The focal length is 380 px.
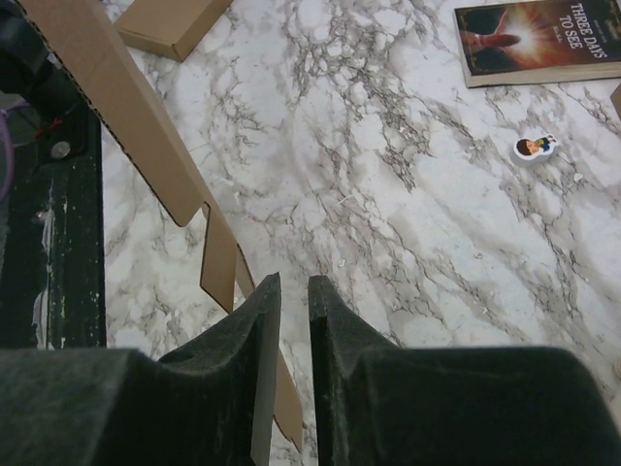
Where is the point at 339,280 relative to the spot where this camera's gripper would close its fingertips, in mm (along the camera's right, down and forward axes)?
(36, 31, 265)

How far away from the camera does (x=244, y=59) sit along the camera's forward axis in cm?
56.9

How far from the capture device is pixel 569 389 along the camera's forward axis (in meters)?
0.032

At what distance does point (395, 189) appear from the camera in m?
0.448

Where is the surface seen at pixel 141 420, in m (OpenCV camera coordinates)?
(-0.016, 0.017, 0.035)

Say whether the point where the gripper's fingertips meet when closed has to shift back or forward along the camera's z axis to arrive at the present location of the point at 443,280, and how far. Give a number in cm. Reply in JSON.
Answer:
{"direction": "forward", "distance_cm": 24.9}

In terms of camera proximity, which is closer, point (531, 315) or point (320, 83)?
point (531, 315)

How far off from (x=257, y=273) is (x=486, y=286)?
243 mm

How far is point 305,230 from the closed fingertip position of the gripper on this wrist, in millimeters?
294

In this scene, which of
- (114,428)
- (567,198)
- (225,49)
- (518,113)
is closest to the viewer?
(114,428)

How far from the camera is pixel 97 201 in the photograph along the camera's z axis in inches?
19.74

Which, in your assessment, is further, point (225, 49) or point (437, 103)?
point (225, 49)

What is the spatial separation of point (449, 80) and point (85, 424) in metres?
0.560

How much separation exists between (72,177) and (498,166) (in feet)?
1.820

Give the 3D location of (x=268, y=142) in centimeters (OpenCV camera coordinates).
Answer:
(-5.8, -12.1, 50.1)

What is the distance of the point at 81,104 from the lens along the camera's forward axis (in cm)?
56.5

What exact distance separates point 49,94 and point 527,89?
2.105 feet

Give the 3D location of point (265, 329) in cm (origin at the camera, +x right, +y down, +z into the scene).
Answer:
(-1.2, 2.5, 9.9)

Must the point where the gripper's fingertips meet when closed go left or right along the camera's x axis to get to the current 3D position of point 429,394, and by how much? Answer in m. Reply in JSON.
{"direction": "right", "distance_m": 0.017}

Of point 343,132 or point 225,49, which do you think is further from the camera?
point 225,49

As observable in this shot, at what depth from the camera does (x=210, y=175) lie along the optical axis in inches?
19.37

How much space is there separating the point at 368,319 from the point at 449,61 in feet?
1.212

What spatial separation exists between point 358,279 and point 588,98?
0.366 meters

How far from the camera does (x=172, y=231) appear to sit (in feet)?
1.528

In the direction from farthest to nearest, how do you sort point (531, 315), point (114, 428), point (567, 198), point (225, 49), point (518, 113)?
point (225, 49) → point (518, 113) → point (567, 198) → point (531, 315) → point (114, 428)

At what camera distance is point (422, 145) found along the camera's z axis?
18.43 inches

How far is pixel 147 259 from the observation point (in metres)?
0.455
